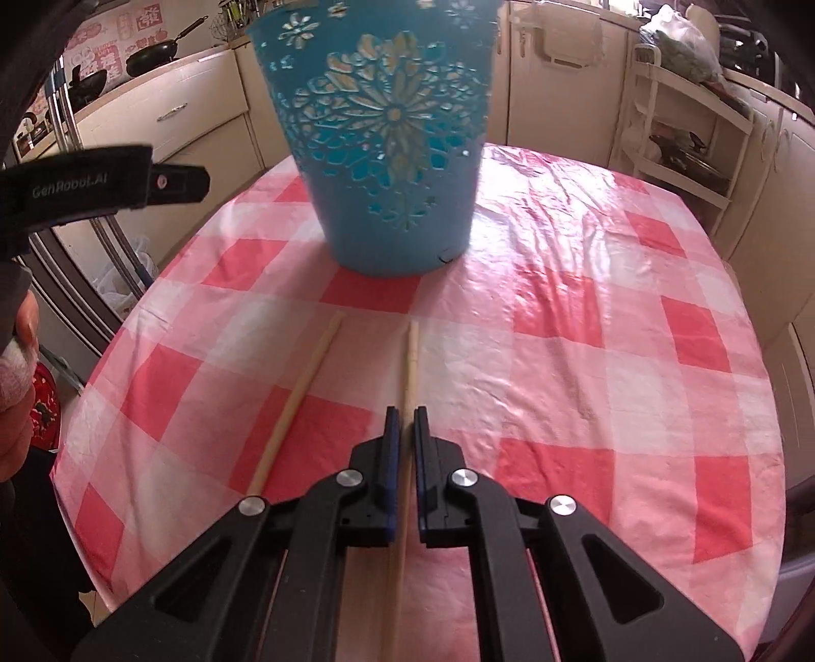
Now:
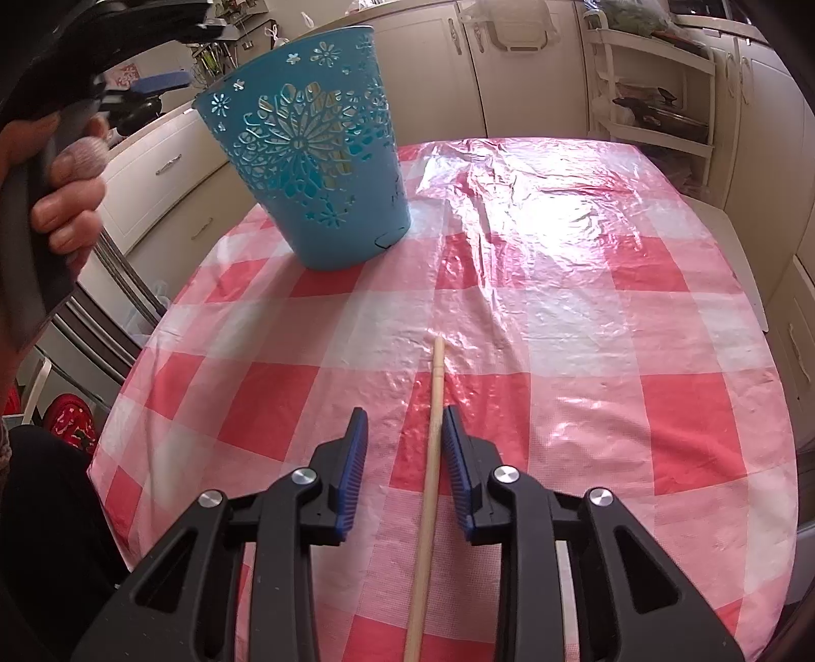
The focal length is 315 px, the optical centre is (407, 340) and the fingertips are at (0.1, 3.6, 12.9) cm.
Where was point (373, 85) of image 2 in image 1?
[491, 70]
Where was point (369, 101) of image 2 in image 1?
[484, 88]
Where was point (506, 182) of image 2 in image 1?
[569, 211]
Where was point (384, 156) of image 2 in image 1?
[477, 157]
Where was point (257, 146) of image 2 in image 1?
[335, 101]
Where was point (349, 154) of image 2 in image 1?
[448, 144]
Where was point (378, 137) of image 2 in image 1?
[481, 133]
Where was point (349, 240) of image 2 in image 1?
[412, 248]
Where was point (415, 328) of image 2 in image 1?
[494, 378]
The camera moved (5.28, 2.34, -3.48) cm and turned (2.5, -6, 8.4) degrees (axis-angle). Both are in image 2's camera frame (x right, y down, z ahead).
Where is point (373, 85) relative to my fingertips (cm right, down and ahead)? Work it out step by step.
Match in image 1: (491, 70)
Lens distortion: too large to triangulate
Depth by eye ≈ 14.2 cm
Right of the camera ≈ -2.0 cm
Down from the camera ≈ -15.4 cm
From the fingertips = (right, down, depth) − fingertips = (-2.0, -15.4, 14.2) − (0.1, 3.6, 12.9) = (-2.1, -19.0, 1.3) cm
Between the fingers? no
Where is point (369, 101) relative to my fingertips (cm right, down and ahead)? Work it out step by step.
Match in image 1: (484, 88)
Lens distortion: too large to triangulate
Depth by eye ≈ 14.5 cm
Right of the camera ≈ -2.3 cm
Down from the camera ≈ -14.2 cm
From the fingertips = (right, down, depth) − fingertips = (-2.3, -14.2, 14.5) − (0.1, 3.6, 12.9) = (-2.4, -17.8, 1.6) cm
Between the fingers? no
